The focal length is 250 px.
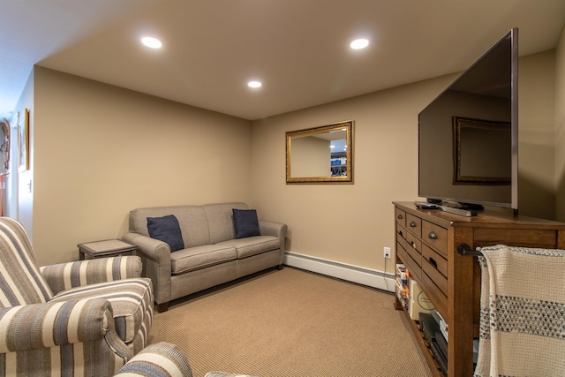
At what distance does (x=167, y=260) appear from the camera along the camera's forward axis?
7.87 feet

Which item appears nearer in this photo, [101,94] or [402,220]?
[402,220]

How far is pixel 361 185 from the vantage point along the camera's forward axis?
10.2 feet

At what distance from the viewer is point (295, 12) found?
161 centimetres

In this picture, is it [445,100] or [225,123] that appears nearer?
[445,100]

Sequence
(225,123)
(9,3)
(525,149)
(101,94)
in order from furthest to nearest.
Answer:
(225,123) > (101,94) > (525,149) > (9,3)

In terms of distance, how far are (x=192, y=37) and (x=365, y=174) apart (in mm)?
2288

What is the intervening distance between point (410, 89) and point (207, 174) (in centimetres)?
287

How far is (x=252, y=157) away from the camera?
4.43 meters

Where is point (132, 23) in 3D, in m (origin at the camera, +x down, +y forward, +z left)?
(-1.14, 1.72, 1.03)

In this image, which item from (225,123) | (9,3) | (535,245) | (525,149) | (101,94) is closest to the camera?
(535,245)

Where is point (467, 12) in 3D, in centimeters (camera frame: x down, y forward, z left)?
(-112, 160, -118)

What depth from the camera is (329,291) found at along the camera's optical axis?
2.85m

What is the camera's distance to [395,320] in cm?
221

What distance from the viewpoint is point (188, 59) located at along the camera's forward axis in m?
2.21

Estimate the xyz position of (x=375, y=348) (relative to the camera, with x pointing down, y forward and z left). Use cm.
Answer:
(118, 184, -69)

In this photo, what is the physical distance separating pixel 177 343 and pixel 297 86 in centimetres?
268

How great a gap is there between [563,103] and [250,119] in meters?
3.68

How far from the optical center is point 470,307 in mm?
1130

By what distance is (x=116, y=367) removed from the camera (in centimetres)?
108

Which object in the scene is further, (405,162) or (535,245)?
(405,162)

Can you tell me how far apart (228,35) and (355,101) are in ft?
6.07

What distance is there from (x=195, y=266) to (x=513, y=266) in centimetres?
247
